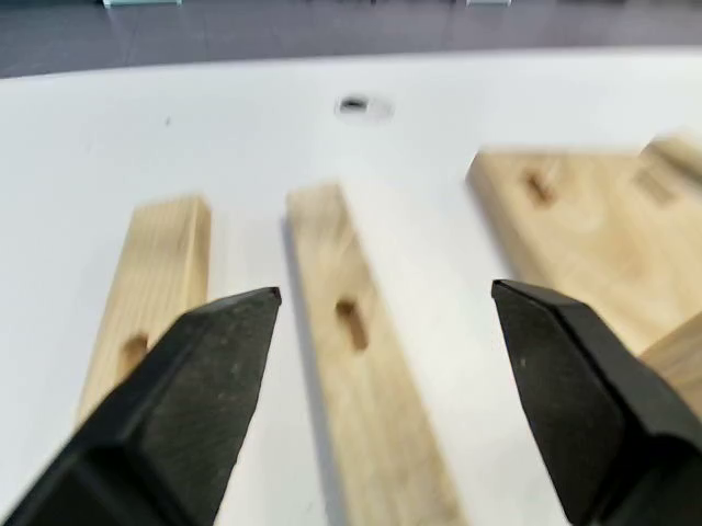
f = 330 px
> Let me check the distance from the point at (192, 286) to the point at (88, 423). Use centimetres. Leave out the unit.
14.4
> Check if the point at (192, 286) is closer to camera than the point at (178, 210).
Yes
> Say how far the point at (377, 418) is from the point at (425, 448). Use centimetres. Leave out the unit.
2.2
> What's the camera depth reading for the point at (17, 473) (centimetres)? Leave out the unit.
13.9
